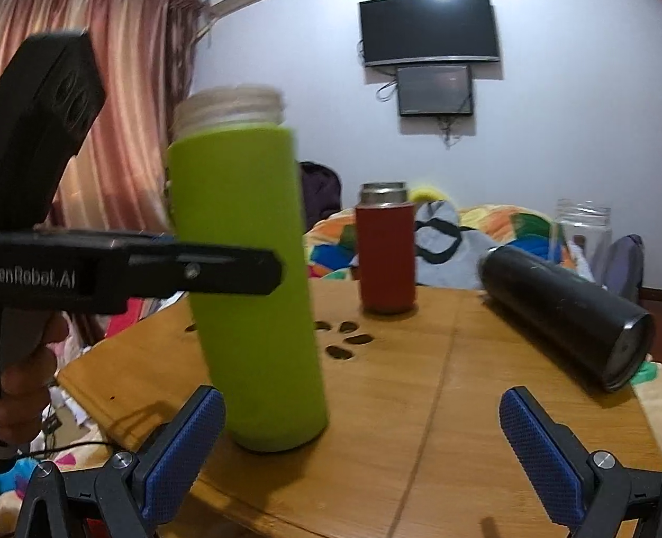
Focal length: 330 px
> When you look at this picture and think about how far things are from the camera, which would you say is nearer, the spot at pixel <282, 87> or the spot at pixel <281, 186>?
spot at pixel <281, 186>
> Which of the spot at pixel <243, 497> or the spot at pixel <556, 110> is the shorter distance from the camera?
spot at pixel <243, 497>
> What distance is there between the spot at pixel <281, 186> and the spot at pixel <420, 93> in inches?
68.1
> I want to know how far the spot at pixel <252, 454> is from the camera. (Unit: inches)
6.3
